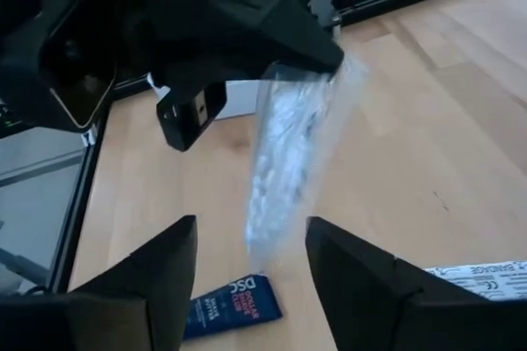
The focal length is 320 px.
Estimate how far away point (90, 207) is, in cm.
43.1
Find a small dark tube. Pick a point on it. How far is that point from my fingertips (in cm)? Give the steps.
Where the fingertips would meet: at (256, 231), depth ~ 10.9 cm
Small dark tube: at (240, 306), depth ~ 27.7 cm
Ahead = object depth - fingertip depth = 27.7 - 10.9 = 16.8 cm
Right of the fingertips ~ 0.3 cm
Down from the fingertips ~ 9.4 cm
Total distance = sqrt(ahead**2 + right**2 + down**2) = sqrt(16.8**2 + 0.3**2 + 9.4**2) = 19.3 cm
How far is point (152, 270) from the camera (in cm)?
6.7
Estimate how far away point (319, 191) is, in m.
0.338
